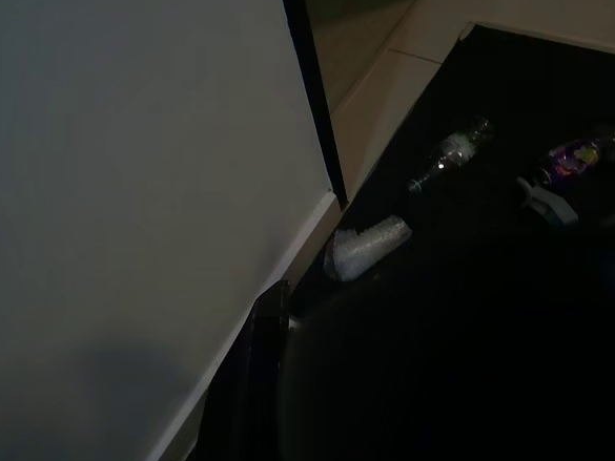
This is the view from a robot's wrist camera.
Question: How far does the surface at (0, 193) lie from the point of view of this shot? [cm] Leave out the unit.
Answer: 26.4

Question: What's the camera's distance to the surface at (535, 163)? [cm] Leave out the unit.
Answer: 72.3

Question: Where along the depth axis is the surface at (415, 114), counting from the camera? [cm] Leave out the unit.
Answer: 86.1

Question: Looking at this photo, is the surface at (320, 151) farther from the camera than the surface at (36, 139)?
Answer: Yes.

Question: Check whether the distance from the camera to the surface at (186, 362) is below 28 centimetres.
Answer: No.

